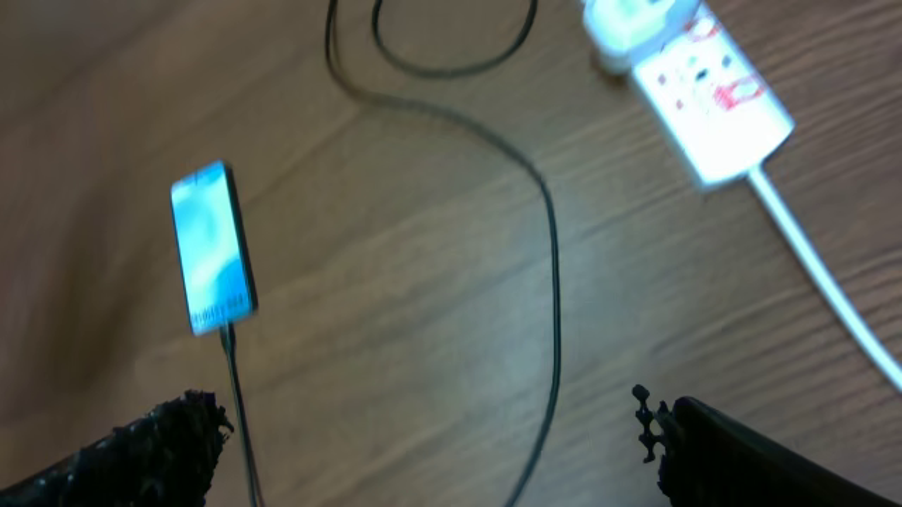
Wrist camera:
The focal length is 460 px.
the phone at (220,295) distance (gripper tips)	15.5 inches
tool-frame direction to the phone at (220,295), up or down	down
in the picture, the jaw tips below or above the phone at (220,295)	below
